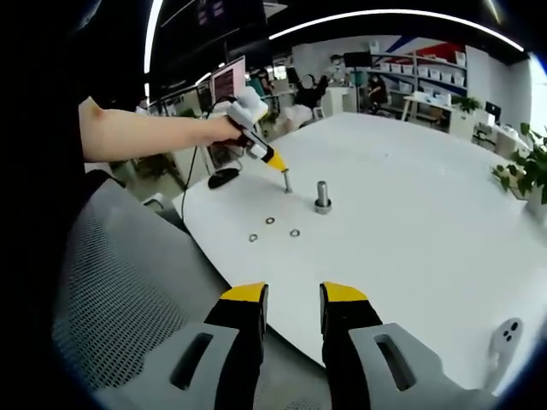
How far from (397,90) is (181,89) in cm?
598.8

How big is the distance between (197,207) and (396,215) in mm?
511

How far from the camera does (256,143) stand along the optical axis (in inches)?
14.08

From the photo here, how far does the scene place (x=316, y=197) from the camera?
0.42 metres

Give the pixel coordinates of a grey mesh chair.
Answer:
(128, 291)

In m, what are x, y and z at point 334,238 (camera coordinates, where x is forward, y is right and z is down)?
(0.319, 0.091, 0.062)

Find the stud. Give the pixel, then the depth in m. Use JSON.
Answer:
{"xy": [322, 196], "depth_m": 0.358}

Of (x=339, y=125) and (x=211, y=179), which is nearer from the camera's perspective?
(x=211, y=179)

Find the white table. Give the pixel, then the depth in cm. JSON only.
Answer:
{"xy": [410, 223], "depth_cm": 30.4}

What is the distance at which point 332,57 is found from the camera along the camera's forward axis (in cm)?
376.5

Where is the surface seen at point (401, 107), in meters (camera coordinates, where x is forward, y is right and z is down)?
(3.779, 3.275, -2.761)

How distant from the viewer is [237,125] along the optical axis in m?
0.34

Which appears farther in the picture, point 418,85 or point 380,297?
point 418,85

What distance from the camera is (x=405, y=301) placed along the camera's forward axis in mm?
194

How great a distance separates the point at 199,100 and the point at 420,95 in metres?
5.01

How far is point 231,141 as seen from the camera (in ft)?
1.18

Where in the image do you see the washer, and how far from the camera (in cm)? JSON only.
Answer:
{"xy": [285, 170], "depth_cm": 42.1}

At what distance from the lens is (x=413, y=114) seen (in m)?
3.52

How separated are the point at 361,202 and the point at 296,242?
0.17 metres

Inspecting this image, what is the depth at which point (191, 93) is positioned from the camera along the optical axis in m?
3.66

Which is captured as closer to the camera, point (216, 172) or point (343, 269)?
point (343, 269)
